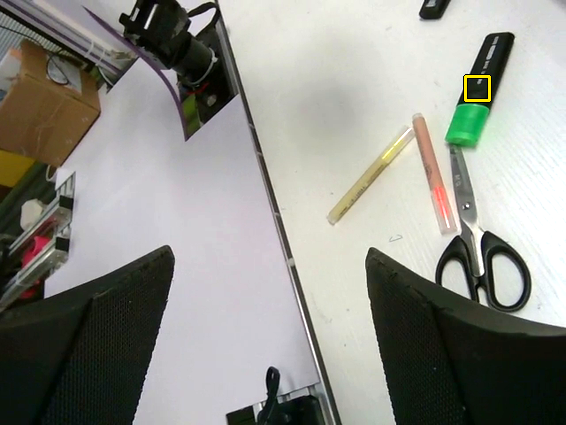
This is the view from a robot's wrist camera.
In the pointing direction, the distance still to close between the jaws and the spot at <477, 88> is 19.3 centimetres.
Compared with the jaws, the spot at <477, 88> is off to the right.
